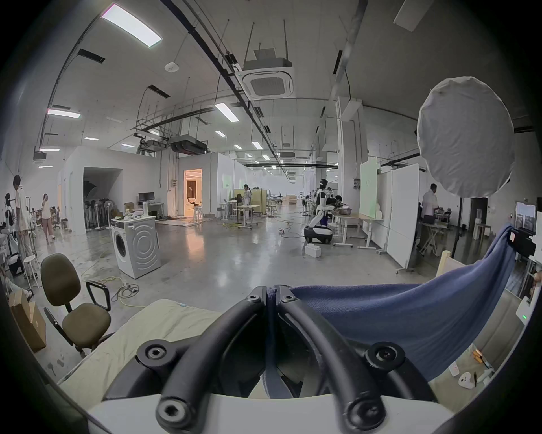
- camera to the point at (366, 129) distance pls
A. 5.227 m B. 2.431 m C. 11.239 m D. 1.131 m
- A.
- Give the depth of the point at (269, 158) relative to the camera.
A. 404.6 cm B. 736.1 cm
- B.
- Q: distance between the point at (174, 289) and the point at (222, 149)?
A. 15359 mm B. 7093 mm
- B.
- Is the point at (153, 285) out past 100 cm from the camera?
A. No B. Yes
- B.
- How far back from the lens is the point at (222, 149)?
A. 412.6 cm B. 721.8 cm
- B.
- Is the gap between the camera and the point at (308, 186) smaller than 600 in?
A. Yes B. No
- A.
